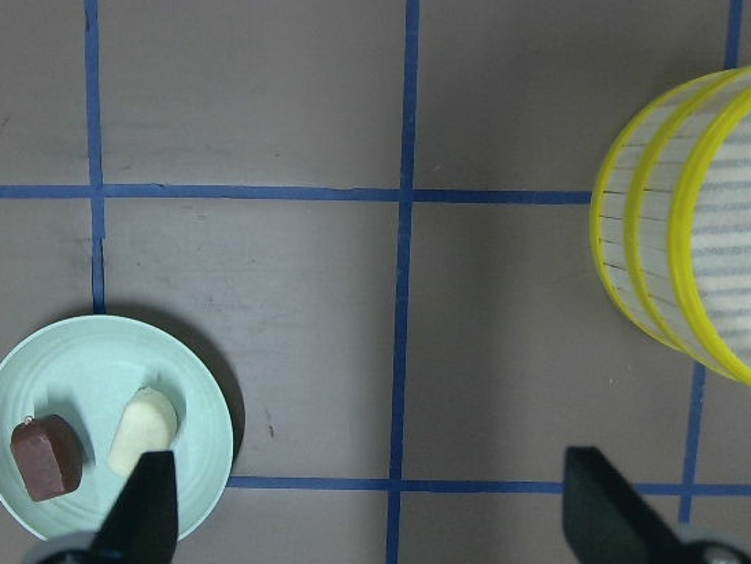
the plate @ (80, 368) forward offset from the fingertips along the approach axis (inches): 13.4
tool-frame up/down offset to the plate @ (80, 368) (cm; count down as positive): 8.4
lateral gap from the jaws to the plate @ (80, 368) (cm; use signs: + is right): -20.2
